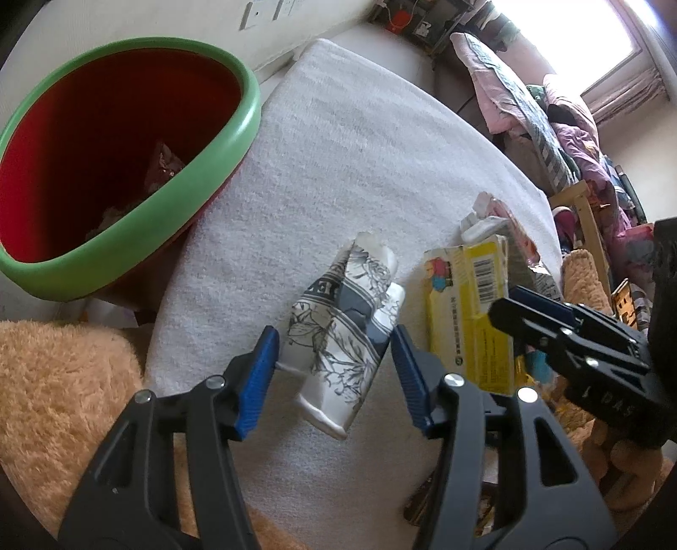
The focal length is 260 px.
1. Am I right that the crushed paper cup at 342,323 is wider than 60 mm?
No.
2. The crushed paper cup at 342,323 — depth? Tell me briefly.
Around 100 mm.
